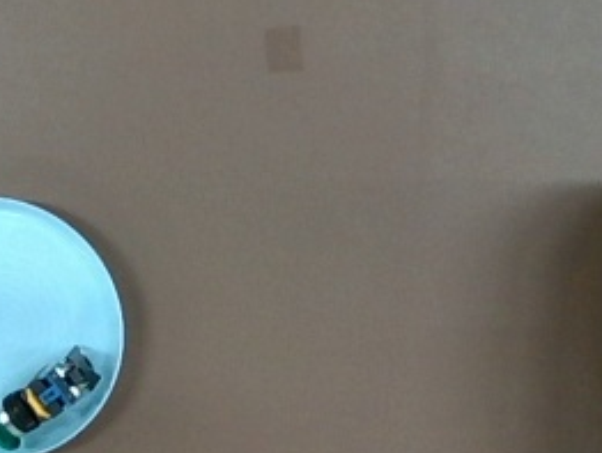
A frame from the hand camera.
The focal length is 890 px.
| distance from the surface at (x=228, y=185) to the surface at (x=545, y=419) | 27 cm |
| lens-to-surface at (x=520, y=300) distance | 61 cm |
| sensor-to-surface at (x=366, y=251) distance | 61 cm |
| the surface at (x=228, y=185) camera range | 61 cm |
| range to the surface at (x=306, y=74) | 60 cm |
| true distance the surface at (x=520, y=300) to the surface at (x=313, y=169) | 17 cm |
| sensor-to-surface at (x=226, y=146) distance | 60 cm |
